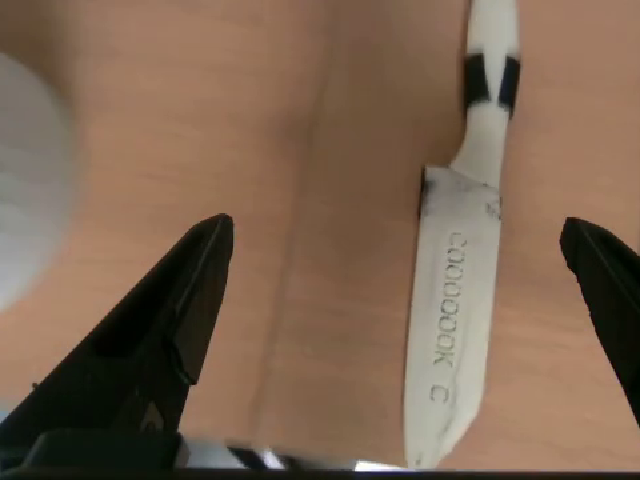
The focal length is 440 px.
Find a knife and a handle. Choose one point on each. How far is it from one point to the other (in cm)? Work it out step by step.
Knife: at (460, 198), depth ≈ 24.2 cm
Handle: at (491, 78), depth ≈ 25.2 cm
Difference across the image ≈ 7.4 cm
Depth difference = 25.2 - 24.2 = 1.0 cm
Distance = sqrt(difference across the image^2 + depth difference^2) = sqrt(7.4^2 + 1.0^2) = 7.5 cm
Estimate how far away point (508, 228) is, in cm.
25.5
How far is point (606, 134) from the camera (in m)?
0.267
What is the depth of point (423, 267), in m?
0.240
